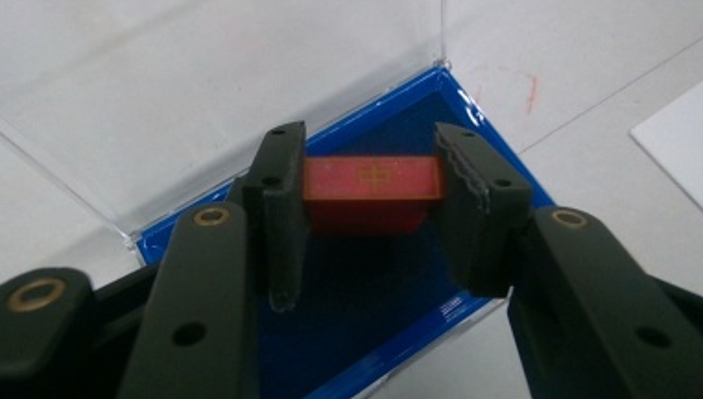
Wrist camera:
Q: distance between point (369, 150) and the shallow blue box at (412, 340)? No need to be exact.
Approximately 3 in.
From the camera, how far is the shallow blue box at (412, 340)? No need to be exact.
Approximately 5 in.
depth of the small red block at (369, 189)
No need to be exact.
Approximately 4 in.
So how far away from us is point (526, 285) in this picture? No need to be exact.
Approximately 3 in.
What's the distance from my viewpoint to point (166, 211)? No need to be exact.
Approximately 6 in.
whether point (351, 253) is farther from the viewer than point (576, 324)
Yes.
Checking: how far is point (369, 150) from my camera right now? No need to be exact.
Approximately 6 in.
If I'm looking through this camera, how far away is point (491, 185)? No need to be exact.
Approximately 3 in.
